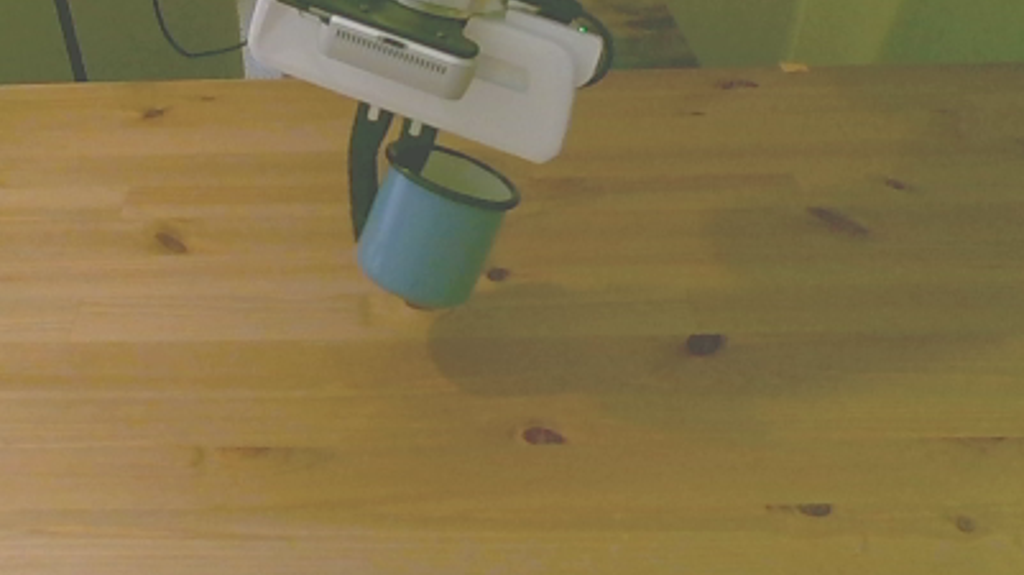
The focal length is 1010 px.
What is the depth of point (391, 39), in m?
0.586
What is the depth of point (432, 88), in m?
0.587
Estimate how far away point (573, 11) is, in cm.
56.1
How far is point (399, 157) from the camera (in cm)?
61.7
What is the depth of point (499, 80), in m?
0.574
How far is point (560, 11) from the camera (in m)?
0.569
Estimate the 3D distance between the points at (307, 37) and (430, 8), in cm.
8.2
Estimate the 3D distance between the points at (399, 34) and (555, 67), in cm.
9.2
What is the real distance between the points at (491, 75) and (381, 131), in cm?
8.0
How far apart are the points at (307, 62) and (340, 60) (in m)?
0.021
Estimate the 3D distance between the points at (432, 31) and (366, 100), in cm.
6.3
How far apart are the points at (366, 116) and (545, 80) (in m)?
0.113
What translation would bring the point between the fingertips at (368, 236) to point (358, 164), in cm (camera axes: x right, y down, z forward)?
-0.6, -4.7, -2.9
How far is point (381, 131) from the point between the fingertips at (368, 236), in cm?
8.0
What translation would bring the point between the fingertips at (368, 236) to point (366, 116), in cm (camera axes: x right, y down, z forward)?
-0.1, -7.7, -4.2
